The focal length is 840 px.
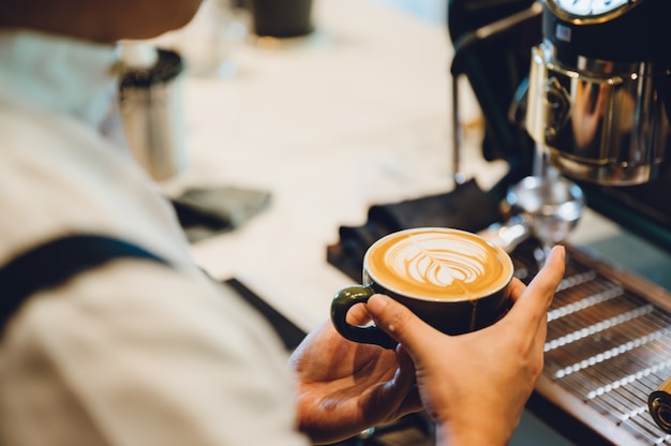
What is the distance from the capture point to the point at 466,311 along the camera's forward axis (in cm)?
75

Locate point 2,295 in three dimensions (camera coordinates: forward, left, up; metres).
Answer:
(0.44, 0.18, -0.04)

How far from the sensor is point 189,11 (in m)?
0.64

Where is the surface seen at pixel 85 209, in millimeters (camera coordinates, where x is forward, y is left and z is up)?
(477, 142, 8)

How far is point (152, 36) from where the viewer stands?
2.08 feet

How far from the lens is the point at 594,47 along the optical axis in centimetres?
93

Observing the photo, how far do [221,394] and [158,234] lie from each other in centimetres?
11

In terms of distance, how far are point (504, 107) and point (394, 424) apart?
1.85 ft

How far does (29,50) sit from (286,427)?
0.29m

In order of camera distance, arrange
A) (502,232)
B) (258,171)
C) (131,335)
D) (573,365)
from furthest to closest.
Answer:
(258,171) → (502,232) → (573,365) → (131,335)

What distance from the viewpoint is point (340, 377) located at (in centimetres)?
90

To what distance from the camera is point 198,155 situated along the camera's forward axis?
1.74 metres

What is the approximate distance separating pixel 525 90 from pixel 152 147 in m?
0.71

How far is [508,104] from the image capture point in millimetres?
1405

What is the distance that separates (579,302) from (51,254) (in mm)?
790

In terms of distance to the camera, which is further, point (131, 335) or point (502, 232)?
point (502, 232)

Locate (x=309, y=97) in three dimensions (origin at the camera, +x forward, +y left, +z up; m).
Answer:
(2.03, 0.06, 0.30)

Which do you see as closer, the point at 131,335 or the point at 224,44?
the point at 131,335

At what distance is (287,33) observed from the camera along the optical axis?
7.77ft

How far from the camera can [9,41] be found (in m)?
0.53

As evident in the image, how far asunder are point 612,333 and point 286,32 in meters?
1.57

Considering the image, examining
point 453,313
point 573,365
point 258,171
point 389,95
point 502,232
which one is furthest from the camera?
point 389,95
